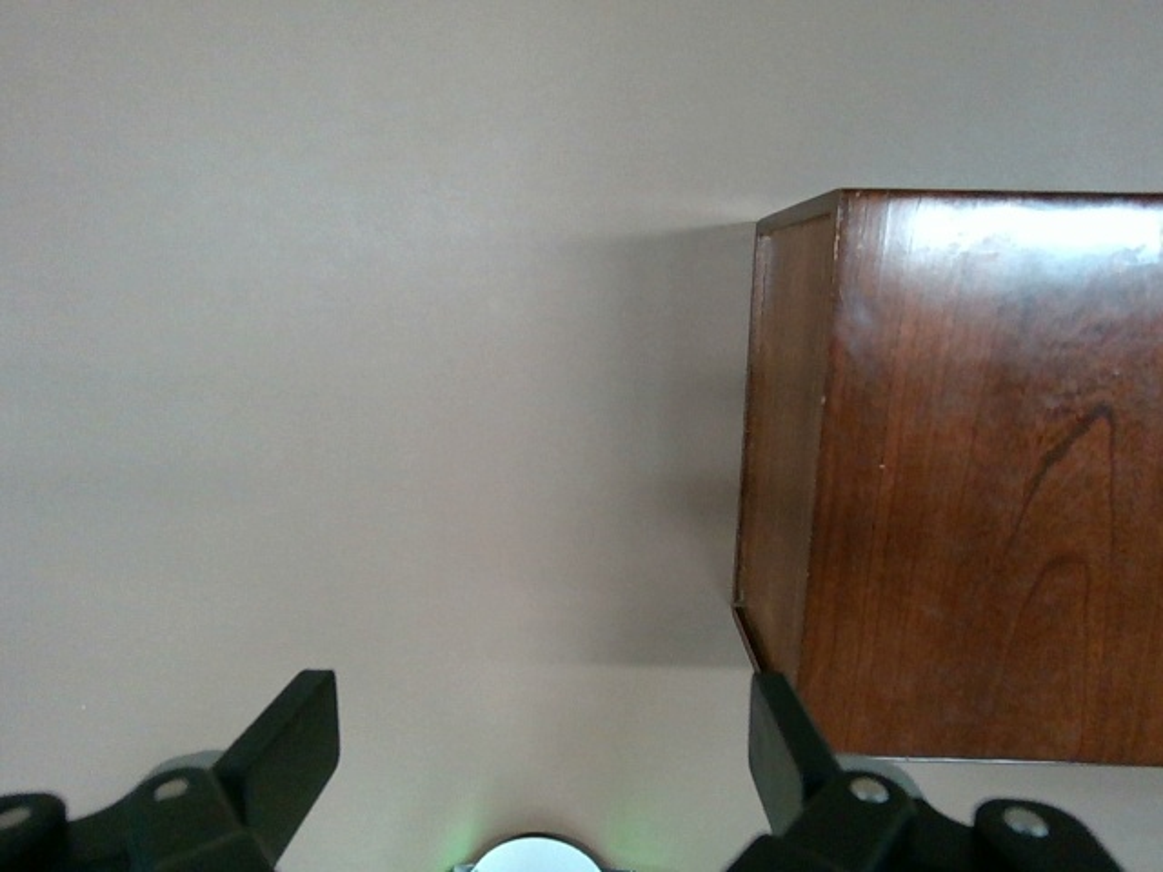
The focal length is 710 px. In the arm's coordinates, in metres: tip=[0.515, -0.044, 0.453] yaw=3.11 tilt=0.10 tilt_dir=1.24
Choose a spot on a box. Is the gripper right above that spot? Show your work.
Box: at (962, 473)
Spot straight below the gripper: (590, 419)
Offset right in the picture ≈ 0.219 m
Offset up in the picture ≈ -0.002 m
Picture right, in the arm's axes = (cos(yaw), sin(yaw)) = (cos(3.11), sin(3.11)) = (-1.000, 0.032)
Picture up, in the arm's axes = (-sin(yaw), cos(yaw)) = (-0.032, -1.000)
Move = offset right × picture right + offset up × picture up = 0.219 × (-1.000, 0.032) + (-0.002) × (-0.032, -1.000) = (-0.219, 0.009) m
Target = tip + move = (0.515, -0.044) + (-0.219, 0.009) = (0.296, -0.035) m
Distance to move = √((-0.219)² + 0.009²) = 0.219 m
Lined up (within 0.02 m)? 0.219 ≥ 0.02, so no
